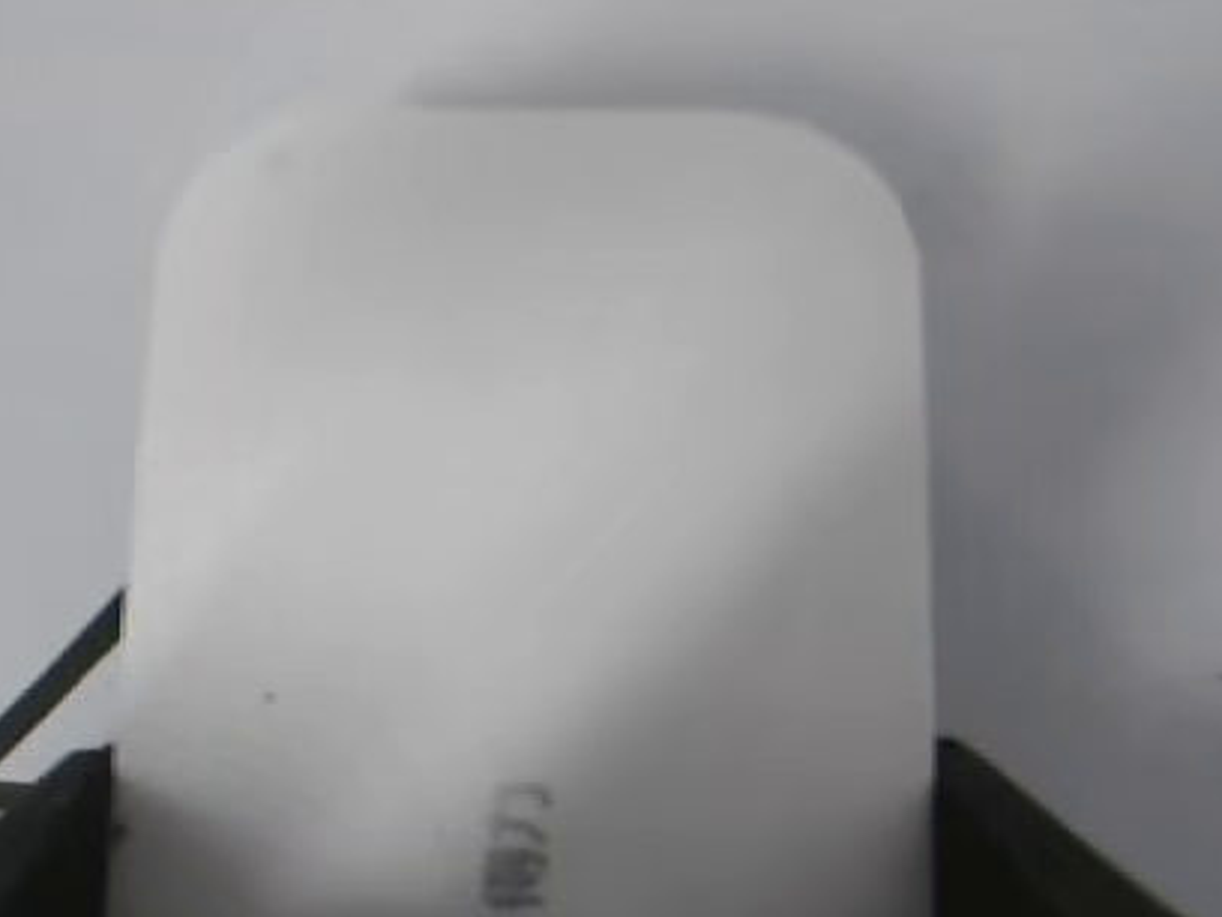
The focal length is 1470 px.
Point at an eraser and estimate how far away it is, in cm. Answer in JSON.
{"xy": [519, 735], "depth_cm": 10.8}
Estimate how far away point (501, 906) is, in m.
0.106
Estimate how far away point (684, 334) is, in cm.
11.6
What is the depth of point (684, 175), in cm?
11.9
